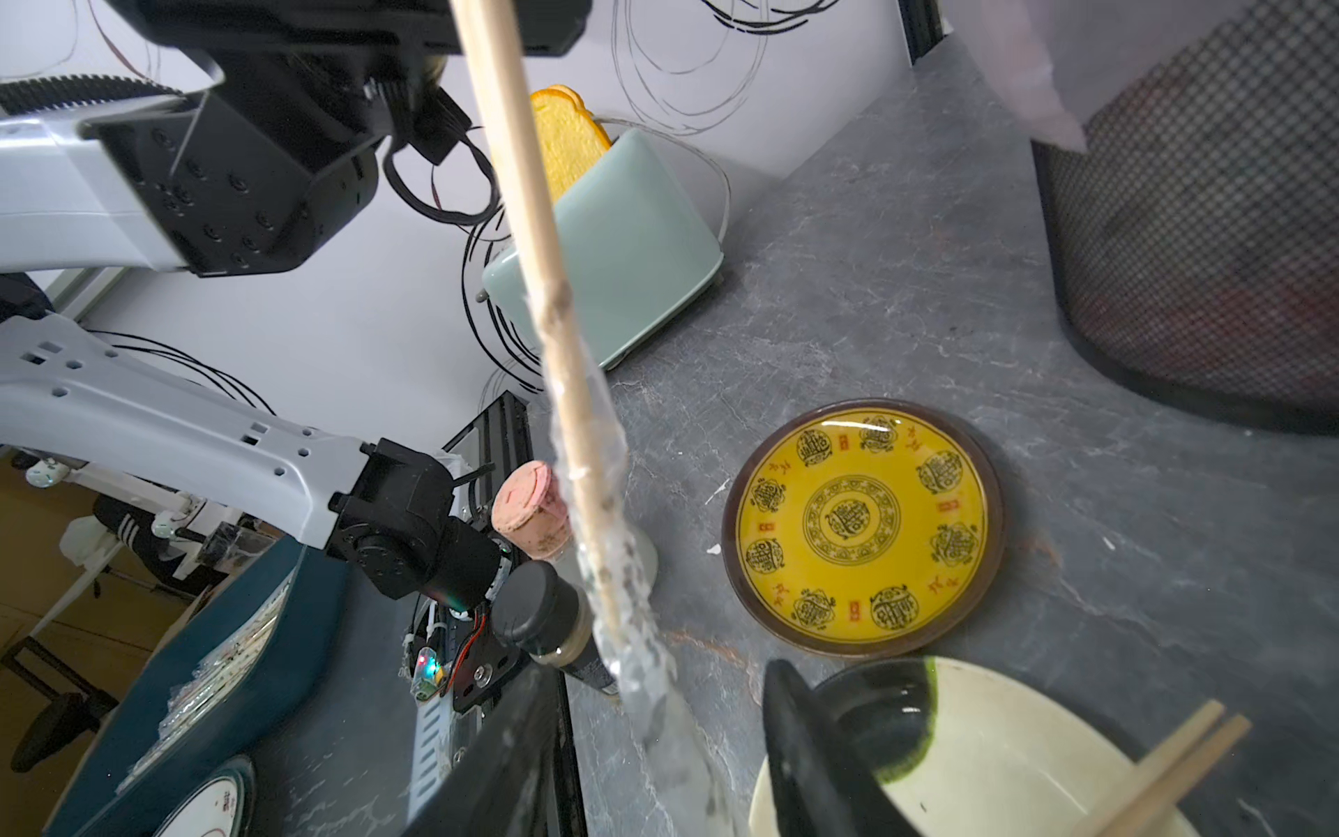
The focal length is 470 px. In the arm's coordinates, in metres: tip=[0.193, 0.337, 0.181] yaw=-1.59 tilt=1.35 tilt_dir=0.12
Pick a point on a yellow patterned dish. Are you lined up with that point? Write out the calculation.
Yellow patterned dish: at (862, 538)
Spot straight below the gripper: (885, 836)
Offset right in the picture: about 0.031 m (measured parallel to the ground, though from here the point appears left of the landing spot)
Offset up in the picture: about 0.117 m
Picture right, in the arm's axes = (cos(yaw), sin(yaw)) = (cos(-1.59), sin(-1.59)) = (-0.019, -1.000)
Picture up, in the arm's axes = (-sin(yaw), cos(yaw)) = (1.000, -0.019)
Move = offset right * picture right + offset up * picture up = 0.031 * (-0.019, -1.000) + 0.117 * (1.000, -0.019) = (0.116, -0.033) m
New position = tip + move = (0.193, 0.337) + (0.116, -0.033) = (0.309, 0.304) m
Distance to move = sqrt(0.116^2 + (-0.033)^2) = 0.121 m
Lined up (within 0.02 m)? 0.121 >= 0.02, so no
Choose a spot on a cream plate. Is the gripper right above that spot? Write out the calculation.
Cream plate: at (1011, 768)
Spot straight below the gripper: (885, 836)
Offset right in the picture: about 0.054 m
Offset up in the picture: about 0.014 m
Picture right, in the arm's axes = (cos(yaw), sin(yaw)) = (cos(-1.59), sin(-1.59)) = (-0.019, -1.000)
Picture up, in the arm's axes = (-sin(yaw), cos(yaw)) = (1.000, -0.019)
Move = offset right * picture right + offset up * picture up = 0.054 * (-0.019, -1.000) + 0.014 * (1.000, -0.019) = (0.013, -0.054) m
New position = tip + move = (0.193, 0.337) + (0.013, -0.054) = (0.206, 0.283) m
Distance to move = sqrt(0.013^2 + (-0.054)^2) = 0.056 m
Lined up (within 0.02 m)? 0.056 >= 0.02, so no
